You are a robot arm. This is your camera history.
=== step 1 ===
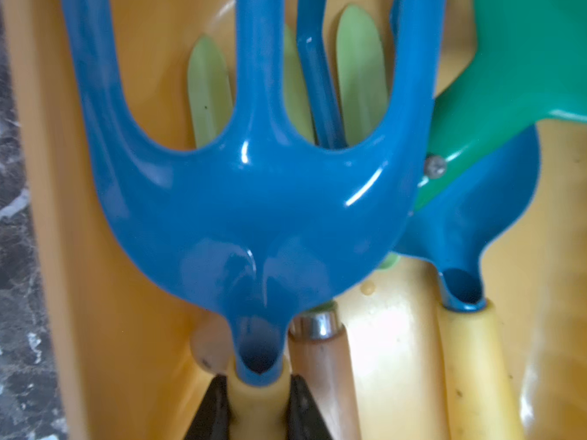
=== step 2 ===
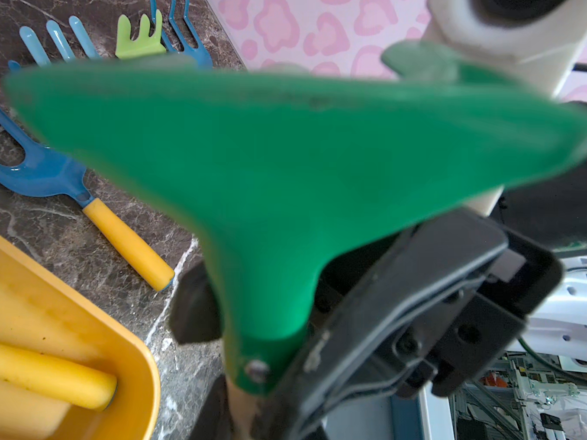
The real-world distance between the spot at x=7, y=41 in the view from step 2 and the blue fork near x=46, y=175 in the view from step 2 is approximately 0.117 m.
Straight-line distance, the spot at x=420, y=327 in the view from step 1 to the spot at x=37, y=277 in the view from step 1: 0.171 m.
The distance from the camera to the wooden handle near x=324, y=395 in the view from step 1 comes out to 0.110 m.
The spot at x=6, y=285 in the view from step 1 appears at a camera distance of 0.121 m.
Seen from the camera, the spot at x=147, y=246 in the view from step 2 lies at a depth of 0.266 m.
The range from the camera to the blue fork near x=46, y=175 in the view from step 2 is 0.219 m.
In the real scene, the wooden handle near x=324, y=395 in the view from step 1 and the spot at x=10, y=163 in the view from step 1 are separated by 0.159 m, point to point.
